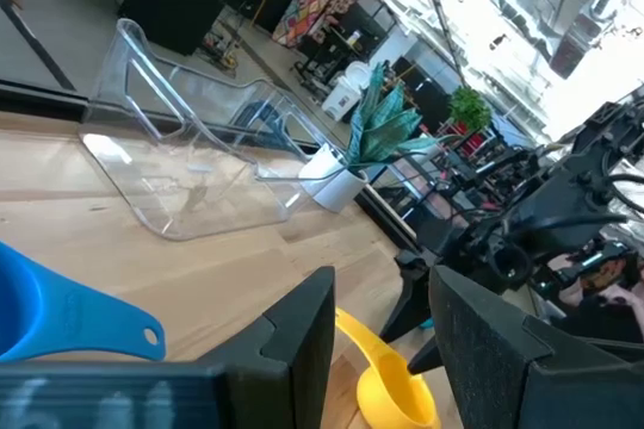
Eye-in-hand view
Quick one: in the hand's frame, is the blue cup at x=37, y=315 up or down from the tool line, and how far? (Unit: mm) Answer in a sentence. Move the gripper 42mm down.
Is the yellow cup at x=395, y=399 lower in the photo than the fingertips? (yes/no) Yes.
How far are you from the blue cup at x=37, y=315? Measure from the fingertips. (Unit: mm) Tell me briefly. Approximately 160mm.
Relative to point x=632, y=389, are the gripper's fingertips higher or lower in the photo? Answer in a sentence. In the photo, the gripper's fingertips appear higher than point x=632, y=389.
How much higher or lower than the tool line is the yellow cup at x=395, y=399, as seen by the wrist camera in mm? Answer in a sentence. The yellow cup at x=395, y=399 is 205mm down.
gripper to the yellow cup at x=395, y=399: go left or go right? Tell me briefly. Right, no doubt.
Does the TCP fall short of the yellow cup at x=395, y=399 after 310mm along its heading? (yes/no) No.
